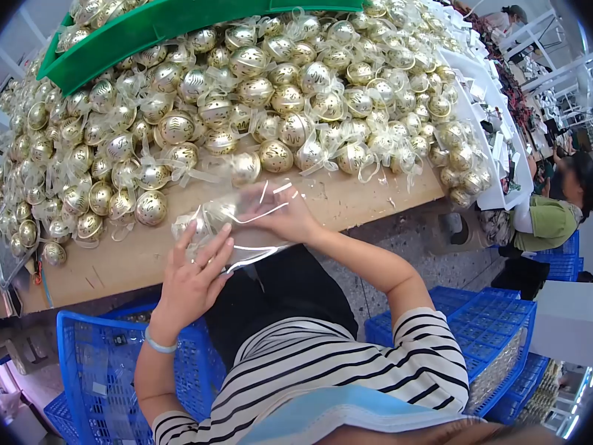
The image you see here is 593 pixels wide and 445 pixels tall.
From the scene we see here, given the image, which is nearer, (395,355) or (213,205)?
(395,355)

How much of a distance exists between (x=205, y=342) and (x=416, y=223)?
4.286ft

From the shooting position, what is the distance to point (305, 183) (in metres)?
0.405

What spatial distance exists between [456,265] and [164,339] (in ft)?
5.861

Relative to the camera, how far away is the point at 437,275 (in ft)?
4.336

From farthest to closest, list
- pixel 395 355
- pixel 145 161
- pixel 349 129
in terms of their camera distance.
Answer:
pixel 349 129
pixel 145 161
pixel 395 355

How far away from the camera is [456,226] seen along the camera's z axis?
139.6cm

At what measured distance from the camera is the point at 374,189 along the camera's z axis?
0.428 metres

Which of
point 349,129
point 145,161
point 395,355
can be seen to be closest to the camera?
point 395,355

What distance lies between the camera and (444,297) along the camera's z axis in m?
1.148

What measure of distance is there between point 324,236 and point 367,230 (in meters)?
1.010

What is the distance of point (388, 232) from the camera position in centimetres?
127.1

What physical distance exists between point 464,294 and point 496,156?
0.976 metres

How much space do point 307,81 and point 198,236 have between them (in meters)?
0.285

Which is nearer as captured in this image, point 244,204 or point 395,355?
point 395,355

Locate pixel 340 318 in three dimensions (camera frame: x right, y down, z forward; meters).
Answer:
(0.114, 0.246, 0.541)

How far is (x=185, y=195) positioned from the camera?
14.12 inches

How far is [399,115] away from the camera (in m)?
0.414

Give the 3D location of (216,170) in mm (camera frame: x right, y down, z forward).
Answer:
(-134, -87, 358)

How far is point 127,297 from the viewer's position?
3.077ft

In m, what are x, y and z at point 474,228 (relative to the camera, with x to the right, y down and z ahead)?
(0.906, 0.029, 0.894)

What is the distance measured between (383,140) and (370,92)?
0.307 feet
